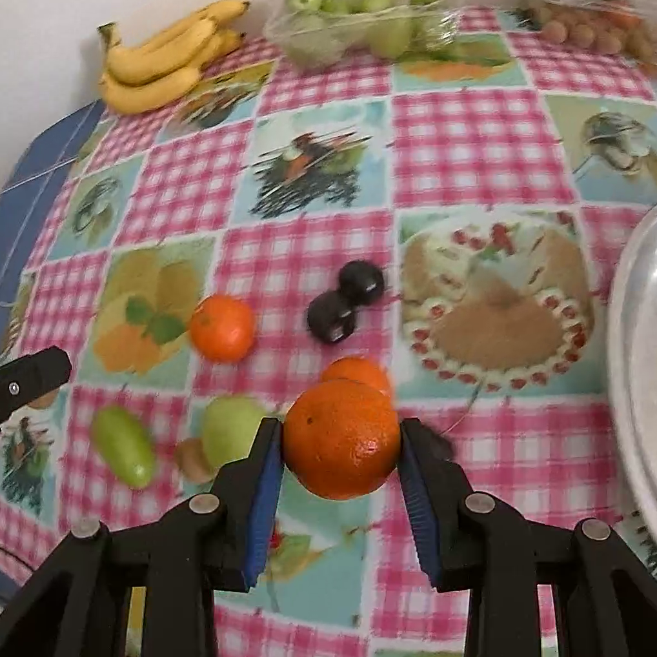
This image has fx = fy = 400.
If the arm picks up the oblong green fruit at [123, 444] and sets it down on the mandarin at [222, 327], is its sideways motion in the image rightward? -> yes
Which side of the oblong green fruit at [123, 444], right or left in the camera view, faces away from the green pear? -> left
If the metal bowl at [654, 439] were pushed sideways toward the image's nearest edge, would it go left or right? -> right
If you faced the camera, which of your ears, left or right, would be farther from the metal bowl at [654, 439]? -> right
